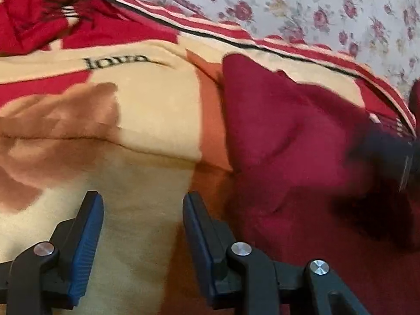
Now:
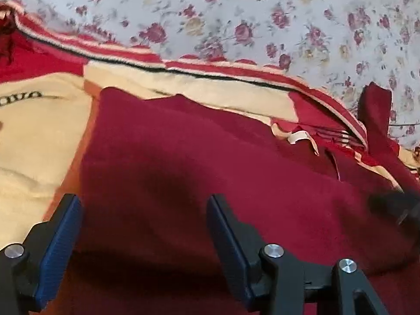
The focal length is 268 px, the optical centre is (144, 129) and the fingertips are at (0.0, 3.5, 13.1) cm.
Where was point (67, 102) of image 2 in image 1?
[171, 69]
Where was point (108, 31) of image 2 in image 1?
[196, 4]
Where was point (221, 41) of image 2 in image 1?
[301, 25]
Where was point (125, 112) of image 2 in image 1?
[256, 80]
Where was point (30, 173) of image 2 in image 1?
[163, 137]
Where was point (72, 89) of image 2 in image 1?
[173, 57]
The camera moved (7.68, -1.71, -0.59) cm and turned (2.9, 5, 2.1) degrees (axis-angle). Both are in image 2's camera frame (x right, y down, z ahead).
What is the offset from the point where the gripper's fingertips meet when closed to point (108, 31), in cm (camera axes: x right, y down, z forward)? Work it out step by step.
Match in image 1: (196, 4)
Lens distortion: too large to triangulate
Depth ≈ 31.7 cm
Right of the camera ≈ -4.5 cm
Down from the camera ≈ -12.3 cm
Offset = (right, down, depth) - fingertips = (-4.5, -12.3, 31.7) - (0.0, 3.5, 13.1) = (-4.5, -15.8, 18.6) cm
Between the fingers? no
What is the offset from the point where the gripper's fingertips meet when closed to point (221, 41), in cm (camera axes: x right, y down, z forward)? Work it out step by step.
Match in image 1: (301, 25)
Lens distortion: too large to triangulate
Depth ≈ 31.2 cm
Right of the camera ≈ 9.6 cm
Down from the camera ≈ -11.0 cm
Offset = (right, down, depth) - fingertips = (9.6, -11.0, 31.2) - (0.0, 3.5, 13.1) = (9.6, -14.5, 18.1) cm
Between the fingers? no
